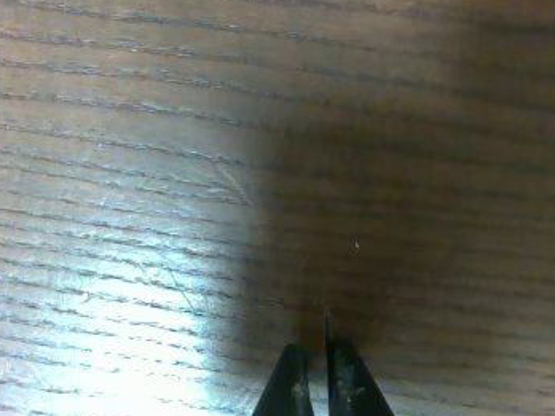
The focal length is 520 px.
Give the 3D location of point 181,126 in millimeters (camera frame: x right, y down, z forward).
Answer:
(-18, -15, 96)

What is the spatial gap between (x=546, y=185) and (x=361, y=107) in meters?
0.037

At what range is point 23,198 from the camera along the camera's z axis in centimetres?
10.1

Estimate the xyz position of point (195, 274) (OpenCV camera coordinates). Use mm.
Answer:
(-16, 13, 100)

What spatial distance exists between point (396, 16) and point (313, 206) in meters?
0.037

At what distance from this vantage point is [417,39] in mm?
90

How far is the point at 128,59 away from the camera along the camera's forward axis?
0.095 metres

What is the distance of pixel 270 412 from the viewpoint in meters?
0.069

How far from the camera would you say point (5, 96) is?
98 mm

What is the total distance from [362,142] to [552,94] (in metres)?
0.035

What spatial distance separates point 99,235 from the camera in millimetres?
101

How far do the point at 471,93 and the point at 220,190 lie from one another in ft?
0.160

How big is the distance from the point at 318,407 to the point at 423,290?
0.031m

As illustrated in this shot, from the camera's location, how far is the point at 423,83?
0.299 ft

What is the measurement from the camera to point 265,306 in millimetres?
100

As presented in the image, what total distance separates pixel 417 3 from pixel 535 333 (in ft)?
0.214

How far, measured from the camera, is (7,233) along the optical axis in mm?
102

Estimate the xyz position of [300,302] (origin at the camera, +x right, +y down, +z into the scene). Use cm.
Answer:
(0.5, 1.8, 9.9)
